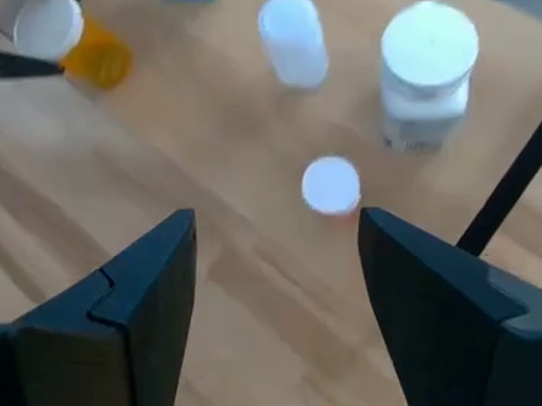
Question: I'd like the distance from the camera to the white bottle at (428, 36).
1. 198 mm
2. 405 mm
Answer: 1. 198 mm

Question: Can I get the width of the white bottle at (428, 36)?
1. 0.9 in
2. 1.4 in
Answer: 2. 1.4 in

